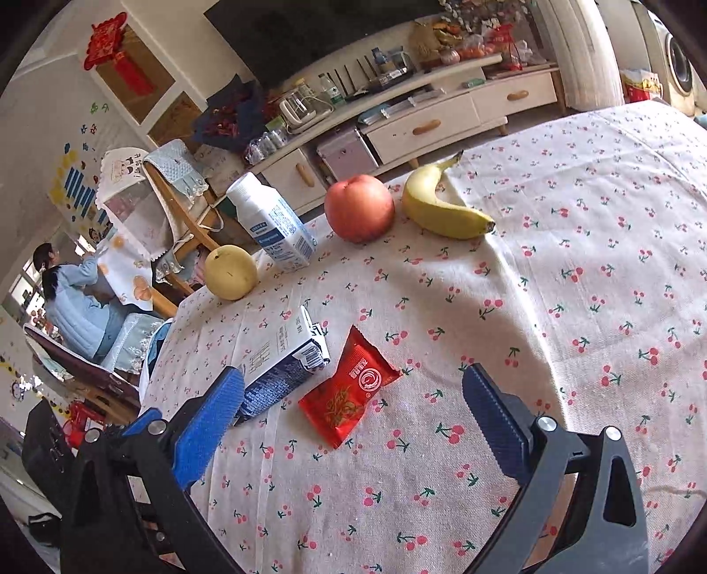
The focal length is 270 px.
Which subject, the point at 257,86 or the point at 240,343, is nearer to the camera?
the point at 240,343

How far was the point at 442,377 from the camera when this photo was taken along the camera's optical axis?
0.561ft

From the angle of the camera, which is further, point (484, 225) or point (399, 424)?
point (484, 225)

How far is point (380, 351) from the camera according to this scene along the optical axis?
21.1cm

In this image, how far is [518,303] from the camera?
0.16m

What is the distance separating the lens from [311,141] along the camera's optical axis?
1.19 metres

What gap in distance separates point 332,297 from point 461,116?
49.07 inches

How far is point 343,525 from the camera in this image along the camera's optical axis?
0.434ft

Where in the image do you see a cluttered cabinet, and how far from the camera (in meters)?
(442, 118), 1.044 meters

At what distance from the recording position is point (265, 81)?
1071 mm

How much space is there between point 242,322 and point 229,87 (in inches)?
57.75

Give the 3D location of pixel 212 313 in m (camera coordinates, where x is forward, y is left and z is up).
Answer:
(0.411, 0.239, -0.035)

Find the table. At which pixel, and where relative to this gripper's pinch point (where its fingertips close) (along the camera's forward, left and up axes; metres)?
(574, 309), offset (0.013, -0.149, 0.025)

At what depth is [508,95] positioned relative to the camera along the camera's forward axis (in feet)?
3.00

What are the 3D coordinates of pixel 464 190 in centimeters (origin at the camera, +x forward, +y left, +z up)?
(27.6, -12.3, 11.5)

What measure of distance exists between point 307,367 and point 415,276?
0.12 m

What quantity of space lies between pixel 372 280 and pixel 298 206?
1252mm

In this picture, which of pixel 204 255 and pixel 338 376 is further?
pixel 204 255

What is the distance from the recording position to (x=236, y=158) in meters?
1.29
